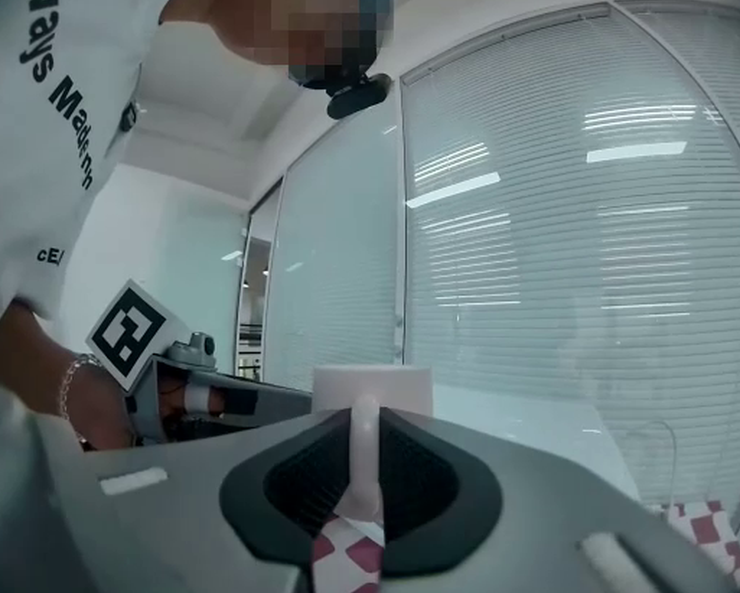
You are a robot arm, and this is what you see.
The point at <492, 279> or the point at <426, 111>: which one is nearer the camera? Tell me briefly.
the point at <492, 279>
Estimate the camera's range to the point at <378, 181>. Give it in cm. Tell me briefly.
Roughly 83.0 cm.
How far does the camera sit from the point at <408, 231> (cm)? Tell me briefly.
It's about 70.4 cm away.
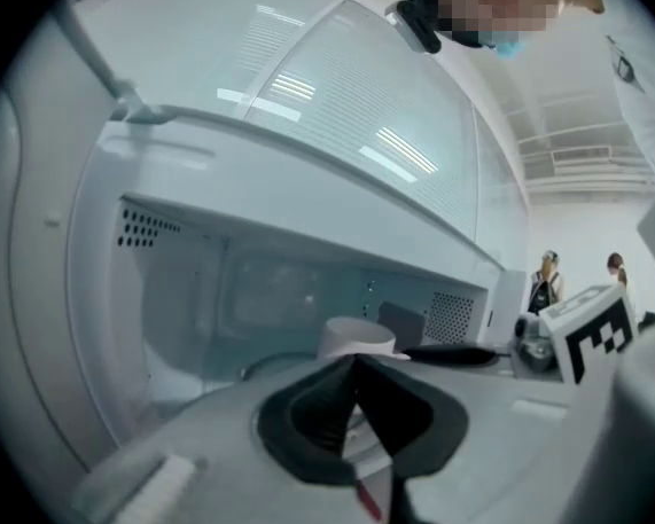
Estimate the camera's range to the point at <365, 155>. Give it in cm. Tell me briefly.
Roughly 46.8 cm.
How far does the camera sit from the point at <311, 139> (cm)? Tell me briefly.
It's about 40.2 cm away.
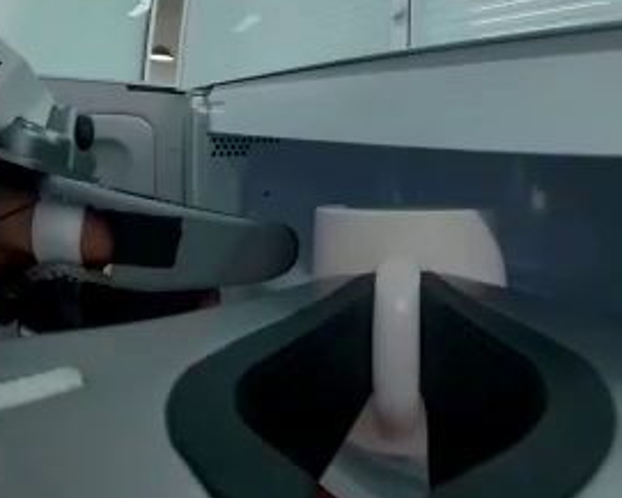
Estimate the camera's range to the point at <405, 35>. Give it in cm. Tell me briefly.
Roughly 42.4 cm.
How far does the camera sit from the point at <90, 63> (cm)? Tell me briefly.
It's about 178.8 cm away.
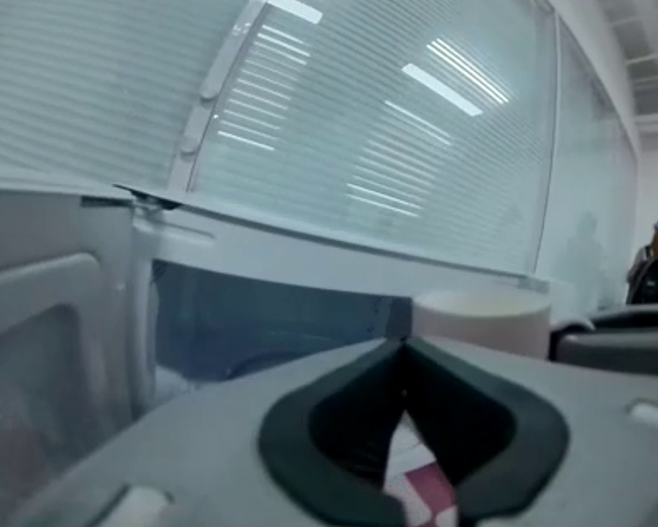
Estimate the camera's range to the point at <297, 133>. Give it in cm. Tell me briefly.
Roughly 44.7 cm.
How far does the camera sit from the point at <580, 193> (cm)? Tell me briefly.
It's about 81.6 cm away.
